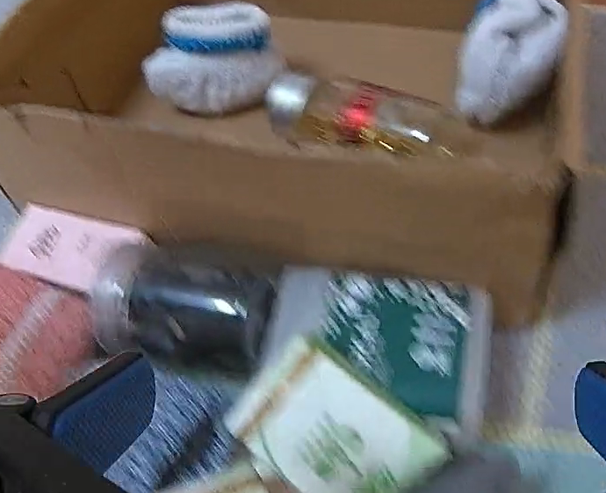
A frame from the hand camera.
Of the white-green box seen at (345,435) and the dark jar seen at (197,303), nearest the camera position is the white-green box.
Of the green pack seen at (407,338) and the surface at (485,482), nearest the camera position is the surface at (485,482).
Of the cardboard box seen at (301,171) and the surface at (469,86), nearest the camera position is the cardboard box seen at (301,171).
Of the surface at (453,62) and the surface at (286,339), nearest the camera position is the surface at (286,339).
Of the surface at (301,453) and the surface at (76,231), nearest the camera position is the surface at (301,453).
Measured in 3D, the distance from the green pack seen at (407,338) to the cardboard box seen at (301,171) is 7 centimetres.
